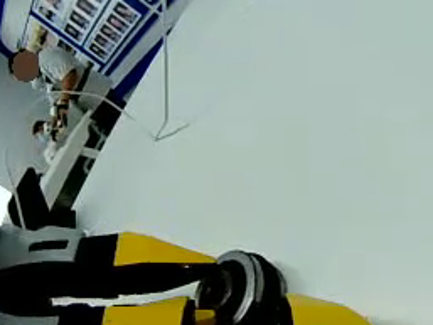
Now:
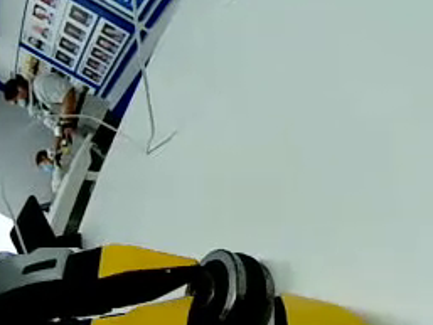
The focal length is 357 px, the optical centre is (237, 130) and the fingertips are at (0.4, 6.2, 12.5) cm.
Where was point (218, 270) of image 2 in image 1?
[235, 270]
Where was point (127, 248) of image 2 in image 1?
[143, 238]
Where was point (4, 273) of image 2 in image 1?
[8, 248]
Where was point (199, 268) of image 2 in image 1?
[216, 266]
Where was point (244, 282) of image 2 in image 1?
[261, 284]
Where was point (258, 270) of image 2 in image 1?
[272, 272]
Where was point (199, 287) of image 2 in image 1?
[214, 284]
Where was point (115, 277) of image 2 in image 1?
[131, 266]
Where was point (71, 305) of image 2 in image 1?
[74, 286]
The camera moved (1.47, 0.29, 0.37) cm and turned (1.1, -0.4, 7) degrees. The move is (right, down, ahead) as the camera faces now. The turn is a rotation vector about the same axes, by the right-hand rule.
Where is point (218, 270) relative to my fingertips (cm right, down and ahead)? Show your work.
Same point in image 1: (235, 270)
Lens distortion: small
Corrected for the turn = (235, 270) rotated by (-1.1, 0.4, -7) degrees = (255, 277)
Shift in x = 255 - 218 = 37 px
Pixels from centre = 255 - 237 = 18 px
Depth = (focal length × move right - pixels from centre × move ahead) / shift = (357 × 1.47 - 18 × 0.37) / 37 = (524.79 - 6.66) / 37 = 518.13 / 37 = 14.0 cm
Right of the camera ≈ -0.8 cm
Down from the camera ≈ 5.8 cm
Offset = (right, down, depth) - fingertips = (-0.8, 5.8, 14.0) - (0.4, 6.2, 12.5) = (-1.2, -0.4, 1.5) cm
Is that point where the fingertips would close? maybe
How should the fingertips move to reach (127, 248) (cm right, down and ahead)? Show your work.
Same point in image 1: (143, 238)
Lens distortion: too large to triangulate
Estimated depth ≈ 15.1 cm
Right of the camera ≈ -5.0 cm
Down from the camera ≈ 5.4 cm
Offset = (right, down, depth) - fingertips = (-5.0, 5.4, 15.1) - (0.4, 6.2, 12.5) = (-5.4, -0.8, 2.6) cm
Is that point where the fingertips would close? no
